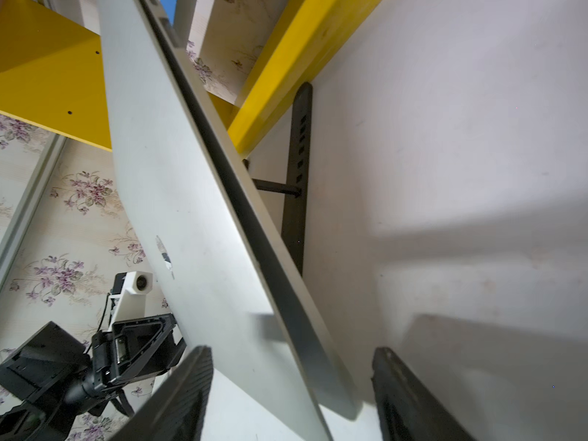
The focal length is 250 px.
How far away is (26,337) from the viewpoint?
57.9 cm

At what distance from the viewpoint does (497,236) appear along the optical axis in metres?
0.086

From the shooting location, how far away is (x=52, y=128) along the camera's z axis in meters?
0.392

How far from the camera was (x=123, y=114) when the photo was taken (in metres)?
0.148

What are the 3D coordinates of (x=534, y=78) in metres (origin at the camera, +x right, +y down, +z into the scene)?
(0.081, -0.045, 0.086)

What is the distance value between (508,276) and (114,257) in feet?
2.811

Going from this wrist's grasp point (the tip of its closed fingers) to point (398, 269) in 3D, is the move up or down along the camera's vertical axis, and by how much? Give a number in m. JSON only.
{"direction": "up", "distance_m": 0.029}

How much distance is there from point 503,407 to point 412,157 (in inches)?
3.61

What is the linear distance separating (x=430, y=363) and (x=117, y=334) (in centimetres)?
35.9

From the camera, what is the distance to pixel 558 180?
2.97 inches

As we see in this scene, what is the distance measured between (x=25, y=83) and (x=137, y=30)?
1.619 feet

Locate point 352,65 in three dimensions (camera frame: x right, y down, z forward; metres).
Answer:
(0.045, -0.110, 0.190)

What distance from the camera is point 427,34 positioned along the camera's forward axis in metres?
0.131

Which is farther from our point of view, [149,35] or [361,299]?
[361,299]

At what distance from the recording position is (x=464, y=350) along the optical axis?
0.088m

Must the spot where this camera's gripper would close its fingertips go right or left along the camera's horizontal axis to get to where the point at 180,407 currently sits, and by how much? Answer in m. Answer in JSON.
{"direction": "left", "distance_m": 0.031}

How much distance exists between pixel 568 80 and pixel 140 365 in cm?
40.5

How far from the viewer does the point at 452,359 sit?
0.295 feet

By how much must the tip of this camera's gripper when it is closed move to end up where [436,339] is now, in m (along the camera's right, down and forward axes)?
(0.056, -0.008, 0.000)

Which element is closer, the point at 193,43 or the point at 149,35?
the point at 149,35

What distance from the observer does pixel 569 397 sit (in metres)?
0.066

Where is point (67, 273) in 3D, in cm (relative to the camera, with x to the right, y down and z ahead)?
(-60.2, 13.2, 63.8)

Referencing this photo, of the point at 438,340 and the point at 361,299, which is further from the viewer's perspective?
the point at 361,299

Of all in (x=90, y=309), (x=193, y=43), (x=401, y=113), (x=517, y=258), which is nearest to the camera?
(x=517, y=258)

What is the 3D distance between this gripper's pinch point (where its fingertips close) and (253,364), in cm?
3.5

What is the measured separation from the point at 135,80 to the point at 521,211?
160 millimetres

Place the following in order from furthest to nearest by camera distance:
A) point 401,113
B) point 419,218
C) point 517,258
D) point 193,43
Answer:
point 193,43
point 401,113
point 419,218
point 517,258
